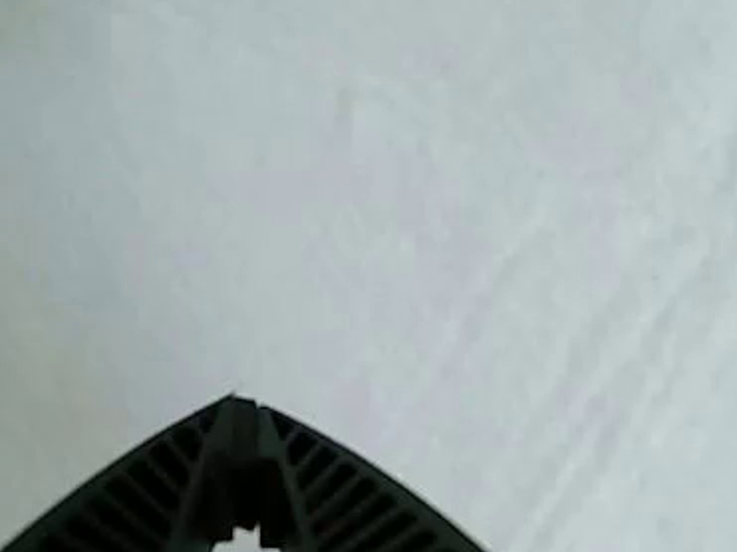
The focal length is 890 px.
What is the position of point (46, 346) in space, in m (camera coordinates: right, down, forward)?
(-0.075, 0.017, 0.205)

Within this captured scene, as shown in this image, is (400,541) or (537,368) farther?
(537,368)

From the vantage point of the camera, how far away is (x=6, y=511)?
216mm

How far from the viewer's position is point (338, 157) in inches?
7.72

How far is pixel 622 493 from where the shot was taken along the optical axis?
21.9 centimetres

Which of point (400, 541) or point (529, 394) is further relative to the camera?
point (529, 394)

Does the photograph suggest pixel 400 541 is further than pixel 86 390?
No

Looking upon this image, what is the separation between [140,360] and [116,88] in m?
0.06

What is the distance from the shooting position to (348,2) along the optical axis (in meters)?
0.19

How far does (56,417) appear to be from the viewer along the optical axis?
0.21 m

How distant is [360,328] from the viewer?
20.6 centimetres

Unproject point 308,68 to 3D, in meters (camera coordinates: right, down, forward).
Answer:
(-0.013, -0.044, 0.191)

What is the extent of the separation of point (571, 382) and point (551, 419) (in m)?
0.01

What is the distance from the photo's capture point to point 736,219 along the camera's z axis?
0.663ft

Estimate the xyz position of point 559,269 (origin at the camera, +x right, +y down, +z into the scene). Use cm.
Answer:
(4.2, -0.1, 20.4)

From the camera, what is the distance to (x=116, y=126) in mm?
193

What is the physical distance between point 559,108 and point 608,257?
3.5 centimetres

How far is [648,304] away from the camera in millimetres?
207

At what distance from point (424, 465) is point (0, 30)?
13.7 centimetres

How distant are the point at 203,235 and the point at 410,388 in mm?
60

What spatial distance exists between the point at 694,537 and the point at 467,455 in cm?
5.9
